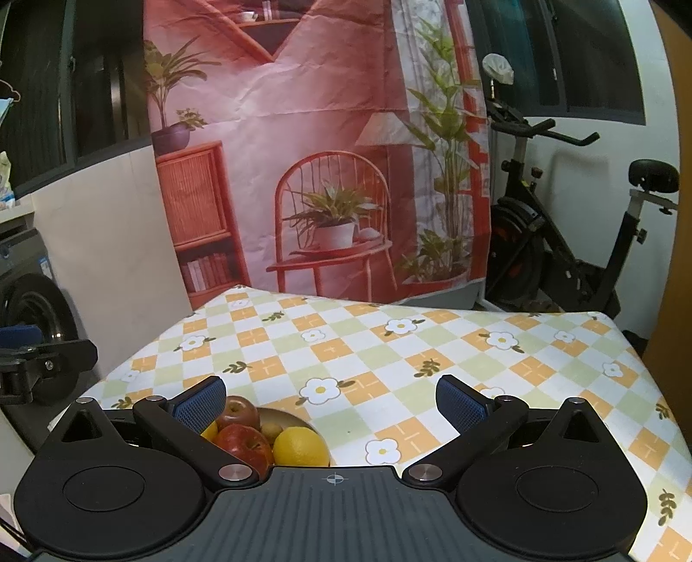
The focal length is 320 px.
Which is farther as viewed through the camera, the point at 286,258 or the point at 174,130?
the point at 286,258

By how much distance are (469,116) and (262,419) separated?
1263 mm

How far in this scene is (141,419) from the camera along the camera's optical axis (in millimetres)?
71

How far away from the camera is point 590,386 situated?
1.064ft

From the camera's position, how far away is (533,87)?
119.1cm

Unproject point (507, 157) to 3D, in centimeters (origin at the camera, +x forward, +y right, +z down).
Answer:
(116.0, 77.2, -63.6)

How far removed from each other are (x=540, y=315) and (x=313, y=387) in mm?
440

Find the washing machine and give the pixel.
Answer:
(30, 303)

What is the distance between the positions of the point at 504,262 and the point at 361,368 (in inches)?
45.05

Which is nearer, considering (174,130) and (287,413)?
(287,413)

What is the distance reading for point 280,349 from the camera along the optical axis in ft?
1.737

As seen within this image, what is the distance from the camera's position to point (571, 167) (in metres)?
1.048

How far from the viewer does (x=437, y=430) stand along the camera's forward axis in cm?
33.0

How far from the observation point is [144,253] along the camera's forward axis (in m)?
1.114

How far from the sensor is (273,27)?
0.715 m

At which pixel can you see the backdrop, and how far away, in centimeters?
(320,143), 92.1 centimeters

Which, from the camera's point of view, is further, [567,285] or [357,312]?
[567,285]

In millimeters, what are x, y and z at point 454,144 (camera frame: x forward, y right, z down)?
(1065, 471, -602)

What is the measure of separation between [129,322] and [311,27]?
132.4 cm
